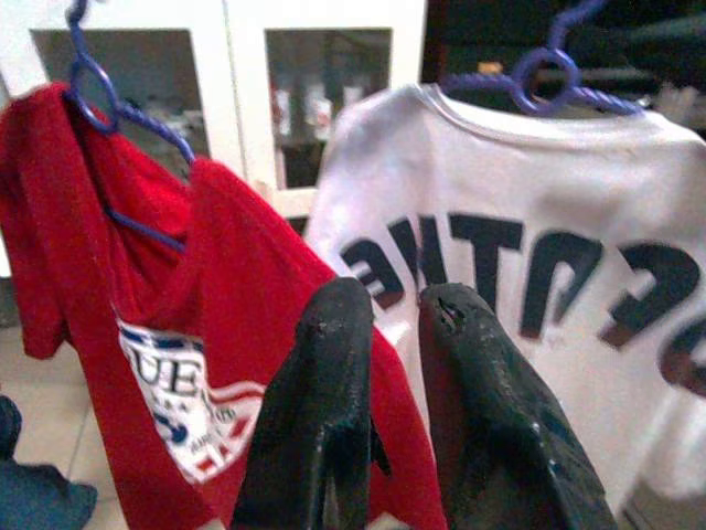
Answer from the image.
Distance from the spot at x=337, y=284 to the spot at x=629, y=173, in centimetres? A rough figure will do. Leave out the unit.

31

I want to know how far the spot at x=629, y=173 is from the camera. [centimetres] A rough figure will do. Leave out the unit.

32

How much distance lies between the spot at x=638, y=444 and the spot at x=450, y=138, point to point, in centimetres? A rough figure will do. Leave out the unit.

32

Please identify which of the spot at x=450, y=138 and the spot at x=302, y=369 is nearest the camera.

spot at x=302, y=369

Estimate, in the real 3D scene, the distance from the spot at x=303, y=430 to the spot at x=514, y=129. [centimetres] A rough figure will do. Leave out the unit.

33

